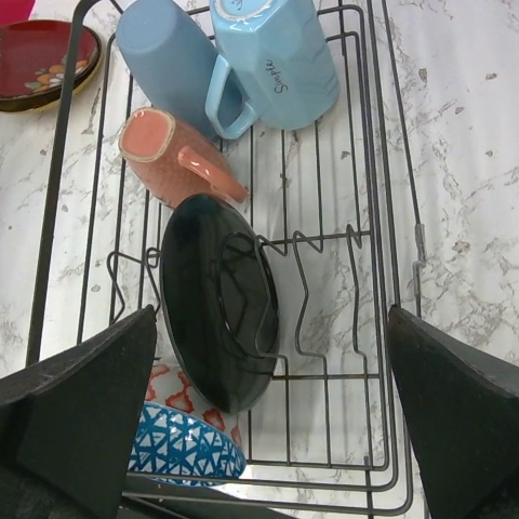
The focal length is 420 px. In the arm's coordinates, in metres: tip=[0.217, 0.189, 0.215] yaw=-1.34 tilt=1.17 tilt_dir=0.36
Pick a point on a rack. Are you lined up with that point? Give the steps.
Rack: pixel (327, 453)
Where the gripper would land if lowered straight down: (348, 355)
Error right in the picture ~ -0.021 m
Error up in the picture ~ -0.073 m
Picture right, in the arm's axes = (cos(yaw), sin(yaw)) = (cos(-1.34), sin(-1.34)) = (0.229, -0.973)
Picture up, in the arm's axes = (-sin(yaw), cos(yaw)) = (0.973, 0.229)
Move = error right * picture right + error up * picture up = -0.021 * (0.229, -0.973) + (-0.073) * (0.973, 0.229) = (-0.076, 0.004) m
Goal = tip + move = (0.217, 0.189) + (-0.076, 0.004) = (0.141, 0.193) m
Distance to move = sqrt((-0.076)**2 + 0.004**2) = 0.076 m
Lined up (within 0.02 m)? 0.076 >= 0.02, so no
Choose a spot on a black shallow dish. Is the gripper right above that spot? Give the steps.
Black shallow dish: pixel (218, 289)
Where the gripper would land if lowered straight down: (348, 355)
Error right in the picture ~ -0.060 m
Error up in the picture ~ 0.034 m
Picture right, in the arm's axes = (cos(yaw), sin(yaw)) = (cos(-1.34), sin(-1.34)) = (0.229, -0.973)
Picture up, in the arm's axes = (-sin(yaw), cos(yaw)) = (0.973, 0.229)
Move = error right * picture right + error up * picture up = -0.060 * (0.229, -0.973) + 0.034 * (0.973, 0.229) = (0.019, 0.066) m
Goal = tip + move = (0.217, 0.189) + (0.019, 0.066) = (0.236, 0.255) m
Distance to move = sqrt(0.019**2 + 0.066**2) = 0.069 m
Lined up (within 0.02 m)? 0.069 >= 0.02, so no
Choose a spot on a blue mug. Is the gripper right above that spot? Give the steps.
Blue mug: pixel (269, 40)
Where the gripper would land if lowered straight down: (348, 355)
Error right in the picture ~ -0.024 m
Error up in the picture ~ 0.200 m
Picture right, in the arm's axes = (cos(yaw), sin(yaw)) = (cos(-1.34), sin(-1.34)) = (0.229, -0.973)
Picture up, in the arm's axes = (-sin(yaw), cos(yaw)) = (0.973, 0.229)
Move = error right * picture right + error up * picture up = -0.024 * (0.229, -0.973) + 0.200 * (0.973, 0.229) = (0.189, 0.069) m
Goal = tip + move = (0.217, 0.189) + (0.189, 0.069) = (0.406, 0.258) m
Distance to move = sqrt(0.189**2 + 0.069**2) = 0.201 m
Lined up (within 0.02 m)? 0.201 >= 0.02, so no
